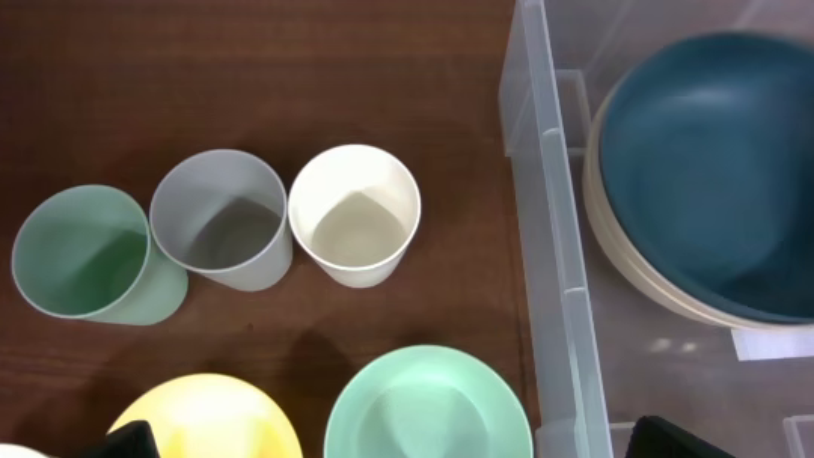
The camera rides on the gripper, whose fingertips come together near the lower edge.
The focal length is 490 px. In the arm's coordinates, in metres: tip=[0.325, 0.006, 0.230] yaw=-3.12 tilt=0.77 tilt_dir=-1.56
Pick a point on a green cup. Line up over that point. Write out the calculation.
Green cup: at (430, 436)
Going straight down, the gripper lands at: (392, 435)
Gap right in the image ≈ 0.025 m
Gap up in the image ≈ 0.000 m
Image right, in the arm's axes = (cos(yaw), sin(yaw)) = (cos(-3.12), sin(-3.12)) = (-1.000, -0.022)
Image up, in the arm's axes = (-sin(yaw), cos(yaw)) = (0.022, -1.000)
Move = gap right × image right + gap up × image up = 0.025 × (-1.000, -0.022) + 0.000 × (0.022, -1.000) = (-0.025, -0.001) m
Target = tip + move = (0.325, 0.006) + (-0.025, -0.001) = (0.300, 0.005) m
Length of the move = √((-0.025)² + (-0.001)²) = 0.025 m
Lined up already (within 0.02 m)? 0.025 ≥ 0.02, so no
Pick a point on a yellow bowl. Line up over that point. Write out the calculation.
Yellow bowl: at (228, 445)
Going straight down, the gripper lands at: (392, 435)
Gap right in the image ≈ -0.108 m
Gap up in the image ≈ -0.007 m
Image right, in the arm's axes = (cos(yaw), sin(yaw)) = (cos(-3.12), sin(-3.12)) = (-1.000, -0.022)
Image up, in the arm's axes = (-sin(yaw), cos(yaw)) = (0.022, -1.000)
Move = gap right × image right + gap up × image up = -0.108 × (-1.000, -0.022) + (-0.007) × (0.022, -1.000) = (0.108, 0.009) m
Target = tip + move = (0.325, 0.006) + (0.108, 0.009) = (0.433, 0.015) m
Length of the move = √(0.108² + 0.009²) = 0.108 m
Lined up already (within 0.02 m)? 0.108 ≥ 0.02, so no
